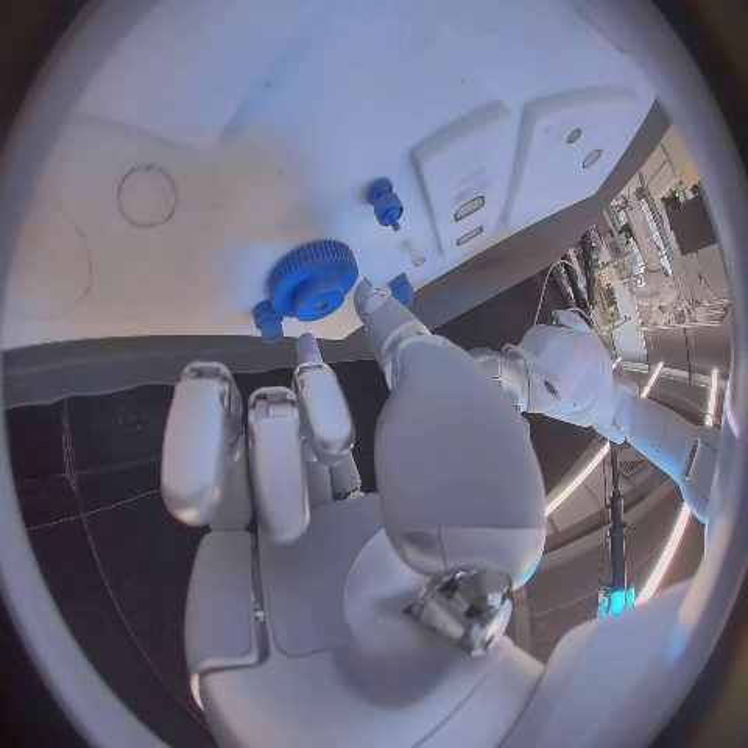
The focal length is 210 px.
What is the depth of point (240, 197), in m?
0.06
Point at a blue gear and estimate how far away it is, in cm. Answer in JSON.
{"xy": [312, 279], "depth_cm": 11.5}
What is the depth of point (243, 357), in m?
0.22
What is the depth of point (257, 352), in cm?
22.7
